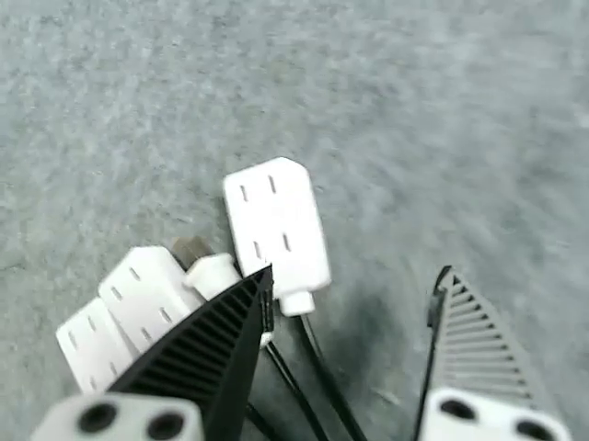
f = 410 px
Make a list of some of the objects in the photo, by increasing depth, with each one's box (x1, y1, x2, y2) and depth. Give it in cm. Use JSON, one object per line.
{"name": "white power plug", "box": [224, 158, 331, 315], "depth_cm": 15.2}
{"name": "black power cord", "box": [295, 316, 367, 441], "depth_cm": 15.4}
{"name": "black power cord", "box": [266, 342, 329, 441], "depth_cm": 16.4}
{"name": "white power outlet", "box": [98, 246, 204, 353], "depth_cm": 16.7}
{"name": "white power outlet", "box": [56, 298, 137, 393], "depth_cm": 17.2}

